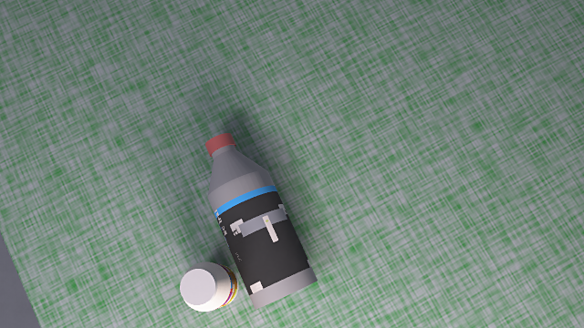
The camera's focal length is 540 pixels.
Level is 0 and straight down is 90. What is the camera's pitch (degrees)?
78
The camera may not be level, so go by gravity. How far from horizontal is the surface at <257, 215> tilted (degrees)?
10
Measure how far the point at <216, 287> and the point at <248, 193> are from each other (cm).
10.4
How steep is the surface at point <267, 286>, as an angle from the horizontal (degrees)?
22
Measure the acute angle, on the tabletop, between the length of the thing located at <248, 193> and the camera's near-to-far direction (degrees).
23
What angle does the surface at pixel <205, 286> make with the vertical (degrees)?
90
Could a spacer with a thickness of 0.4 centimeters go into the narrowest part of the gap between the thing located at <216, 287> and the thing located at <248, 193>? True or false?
true
